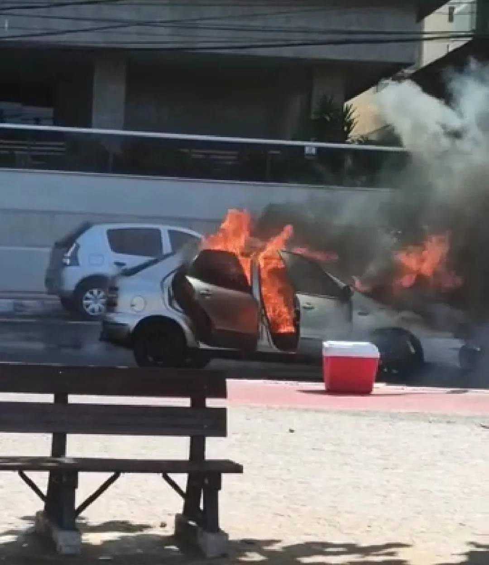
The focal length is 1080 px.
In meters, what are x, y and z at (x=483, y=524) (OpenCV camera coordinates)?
(1.57, 1.59, 7.08)

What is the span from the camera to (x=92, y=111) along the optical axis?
25672 mm

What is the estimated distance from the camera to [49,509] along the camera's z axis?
627cm

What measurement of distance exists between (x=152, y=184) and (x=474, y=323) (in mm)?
10251

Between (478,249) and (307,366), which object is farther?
(307,366)

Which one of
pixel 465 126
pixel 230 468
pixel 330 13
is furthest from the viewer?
pixel 330 13

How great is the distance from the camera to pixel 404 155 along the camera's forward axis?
10.7 meters

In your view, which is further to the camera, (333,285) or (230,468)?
(333,285)

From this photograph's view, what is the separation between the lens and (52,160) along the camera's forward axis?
20422mm

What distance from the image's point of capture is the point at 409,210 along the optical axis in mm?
11250

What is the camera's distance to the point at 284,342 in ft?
59.3

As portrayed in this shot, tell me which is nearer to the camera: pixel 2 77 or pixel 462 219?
pixel 462 219

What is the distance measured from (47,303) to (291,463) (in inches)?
432

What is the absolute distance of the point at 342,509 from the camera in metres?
7.39

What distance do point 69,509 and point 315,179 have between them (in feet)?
46.3

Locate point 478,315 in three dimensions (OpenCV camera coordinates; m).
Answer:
(2.18, 0.31, 10.01)

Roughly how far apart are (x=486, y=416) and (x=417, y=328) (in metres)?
3.90

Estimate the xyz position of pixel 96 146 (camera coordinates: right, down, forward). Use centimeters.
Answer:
(-283, -259, 2053)

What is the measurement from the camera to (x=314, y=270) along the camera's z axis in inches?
698

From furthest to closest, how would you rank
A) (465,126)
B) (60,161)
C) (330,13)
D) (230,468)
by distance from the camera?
(330,13), (60,161), (465,126), (230,468)

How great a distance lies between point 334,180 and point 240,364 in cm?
365

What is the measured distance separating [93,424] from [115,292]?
12233 mm

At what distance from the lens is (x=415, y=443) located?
1064 centimetres
